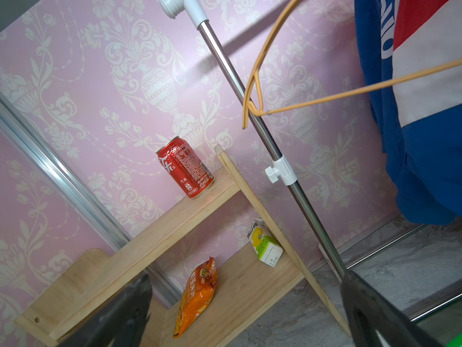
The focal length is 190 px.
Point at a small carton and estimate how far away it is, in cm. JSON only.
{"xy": [269, 251], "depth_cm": 42.0}
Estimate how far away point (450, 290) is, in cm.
40.3
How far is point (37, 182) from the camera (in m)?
0.450
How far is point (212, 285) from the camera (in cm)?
44.4
